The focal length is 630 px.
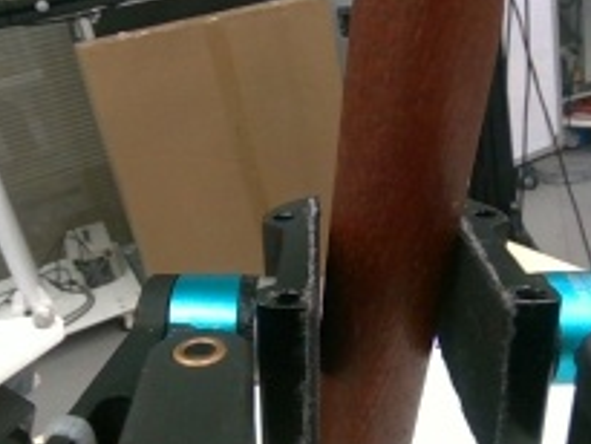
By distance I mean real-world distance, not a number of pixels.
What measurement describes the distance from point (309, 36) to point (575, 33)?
175.2cm

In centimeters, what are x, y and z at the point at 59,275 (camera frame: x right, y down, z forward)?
(-89.8, 20.3, 241.2)

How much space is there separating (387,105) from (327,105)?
6.560 ft

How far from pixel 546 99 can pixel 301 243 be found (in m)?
2.676

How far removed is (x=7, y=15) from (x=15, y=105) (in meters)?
1.584

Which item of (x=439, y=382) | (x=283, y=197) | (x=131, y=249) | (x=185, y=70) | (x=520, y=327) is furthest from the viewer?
(x=131, y=249)

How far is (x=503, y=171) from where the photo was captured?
147.1cm

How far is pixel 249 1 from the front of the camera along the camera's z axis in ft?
6.685

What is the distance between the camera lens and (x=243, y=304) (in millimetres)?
82

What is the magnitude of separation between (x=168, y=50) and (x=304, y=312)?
1878mm

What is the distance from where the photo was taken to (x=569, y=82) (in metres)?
3.015

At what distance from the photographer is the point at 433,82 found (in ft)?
0.260

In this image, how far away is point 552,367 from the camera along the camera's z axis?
7.6cm

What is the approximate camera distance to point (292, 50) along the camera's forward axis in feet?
6.379

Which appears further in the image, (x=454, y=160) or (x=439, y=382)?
(x=439, y=382)

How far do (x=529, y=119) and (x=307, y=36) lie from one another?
3.519 ft

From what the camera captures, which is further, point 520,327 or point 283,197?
point 283,197

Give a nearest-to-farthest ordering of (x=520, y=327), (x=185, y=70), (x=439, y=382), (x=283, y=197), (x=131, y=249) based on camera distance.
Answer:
(x=520, y=327)
(x=439, y=382)
(x=185, y=70)
(x=283, y=197)
(x=131, y=249)

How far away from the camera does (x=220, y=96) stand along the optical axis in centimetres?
192.5

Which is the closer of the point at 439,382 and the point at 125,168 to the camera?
the point at 439,382

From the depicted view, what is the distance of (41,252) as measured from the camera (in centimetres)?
262.4

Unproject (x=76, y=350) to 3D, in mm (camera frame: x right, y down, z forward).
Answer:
(-699, 411, 2020)

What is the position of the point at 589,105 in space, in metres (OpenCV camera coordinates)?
(1.370, -0.544, 2.873)
